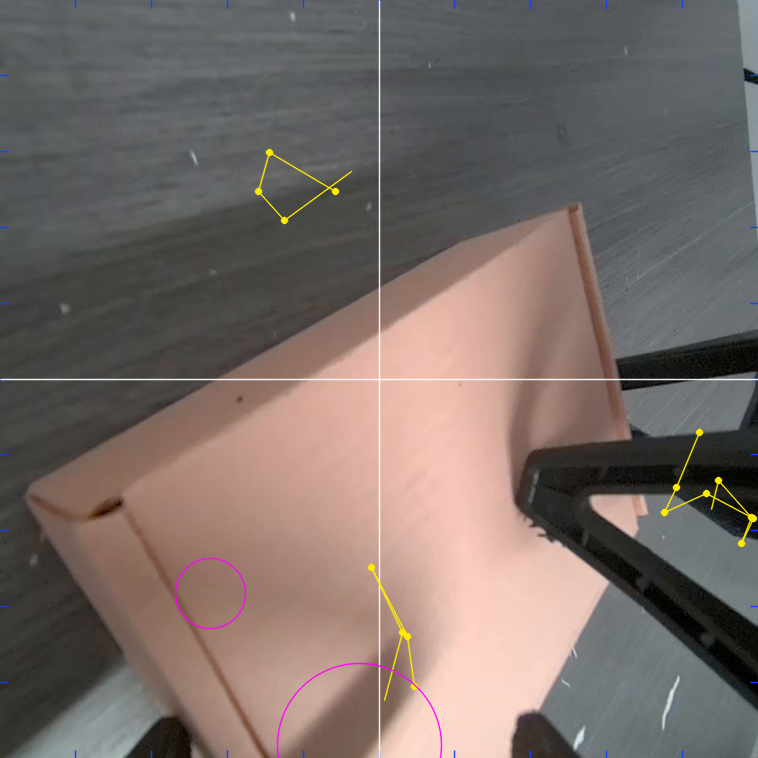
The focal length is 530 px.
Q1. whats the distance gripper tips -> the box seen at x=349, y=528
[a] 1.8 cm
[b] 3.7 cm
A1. [b] 3.7 cm

